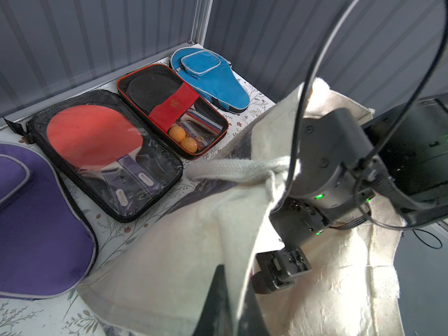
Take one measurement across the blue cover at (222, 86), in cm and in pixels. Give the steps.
Physical size ~ 28.9 cm
Edge pixels: (182, 48), (246, 108)
Size in the image = sqrt((246 - 182)**2 + (108 - 48)**2) = 88 px
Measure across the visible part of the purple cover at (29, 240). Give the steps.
Physical size ~ 23.2 cm
Edge pixels: (29, 148), (29, 300)
Size in the image = 300 - 148 = 152 px
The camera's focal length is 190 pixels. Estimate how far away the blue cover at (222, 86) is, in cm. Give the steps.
Distance from the camera = focal length * physical size / size in the image = 190 * 28.9 / 88 = 62.4 cm
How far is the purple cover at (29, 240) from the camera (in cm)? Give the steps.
Distance from the camera = focal length * physical size / size in the image = 190 * 23.2 / 152 = 29.0 cm
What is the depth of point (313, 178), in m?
0.14
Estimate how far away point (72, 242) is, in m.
0.30
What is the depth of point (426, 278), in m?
0.54
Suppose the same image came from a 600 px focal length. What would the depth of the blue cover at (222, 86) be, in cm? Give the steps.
Distance from the camera = focal length * physical size / size in the image = 600 * 28.9 / 88 = 197.0 cm
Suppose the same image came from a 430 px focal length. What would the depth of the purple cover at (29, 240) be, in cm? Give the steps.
Distance from the camera = focal length * physical size / size in the image = 430 * 23.2 / 152 = 65.6 cm
